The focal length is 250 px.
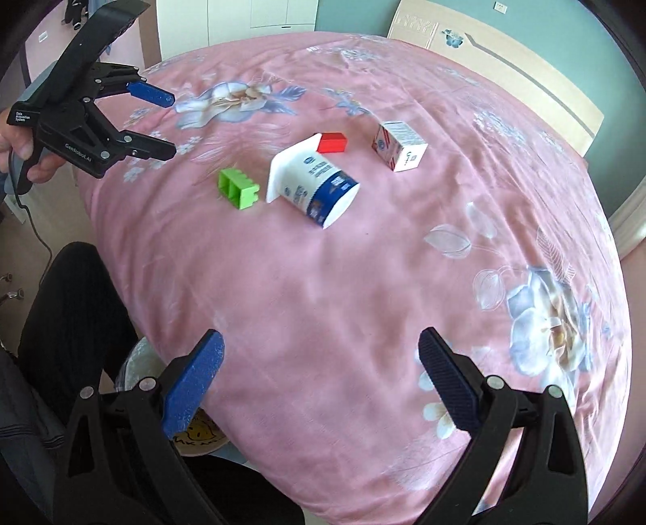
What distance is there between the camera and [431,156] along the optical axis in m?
0.319

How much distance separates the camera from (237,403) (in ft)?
0.496

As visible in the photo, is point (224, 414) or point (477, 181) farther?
point (477, 181)

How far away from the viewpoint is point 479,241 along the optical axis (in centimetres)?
23.8

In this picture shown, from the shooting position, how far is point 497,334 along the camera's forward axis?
7.17 inches

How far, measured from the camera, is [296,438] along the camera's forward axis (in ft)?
0.460

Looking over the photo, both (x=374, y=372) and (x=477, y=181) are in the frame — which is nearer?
(x=374, y=372)

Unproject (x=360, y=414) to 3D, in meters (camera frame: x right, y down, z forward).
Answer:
(0.027, 0.102, 0.146)

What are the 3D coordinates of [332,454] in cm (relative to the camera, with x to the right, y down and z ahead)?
(0.9, 13.1, 13.4)

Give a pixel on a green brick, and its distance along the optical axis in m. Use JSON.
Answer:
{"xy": [237, 188], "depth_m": 0.211}

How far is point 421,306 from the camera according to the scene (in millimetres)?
191

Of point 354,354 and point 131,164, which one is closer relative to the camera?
point 354,354

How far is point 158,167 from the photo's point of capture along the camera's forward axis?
23.5 centimetres

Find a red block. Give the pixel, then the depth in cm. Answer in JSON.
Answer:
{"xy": [332, 142], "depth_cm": 28.0}

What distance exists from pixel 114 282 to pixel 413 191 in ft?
1.231

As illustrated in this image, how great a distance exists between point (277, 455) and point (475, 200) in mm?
363

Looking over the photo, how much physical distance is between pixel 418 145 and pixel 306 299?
23.3 cm

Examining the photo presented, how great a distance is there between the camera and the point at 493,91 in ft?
2.986

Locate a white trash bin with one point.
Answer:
(194, 435)

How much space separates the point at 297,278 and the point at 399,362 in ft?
0.332
